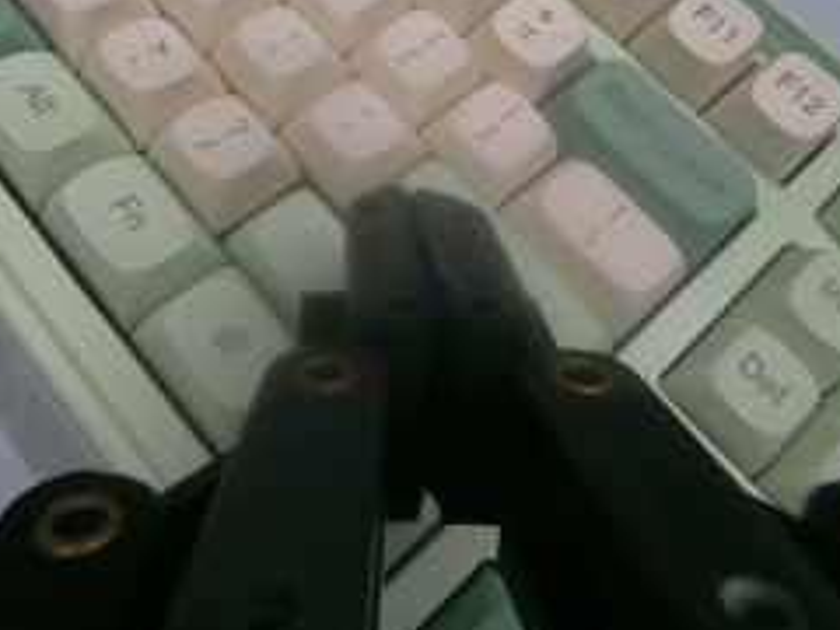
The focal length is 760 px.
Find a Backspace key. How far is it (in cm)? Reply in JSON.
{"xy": [656, 159], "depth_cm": 12.3}
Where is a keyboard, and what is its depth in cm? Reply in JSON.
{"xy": [393, 61], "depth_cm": 12.7}
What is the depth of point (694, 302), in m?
0.121
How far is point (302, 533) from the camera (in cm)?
5.4
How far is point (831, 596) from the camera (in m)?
0.048
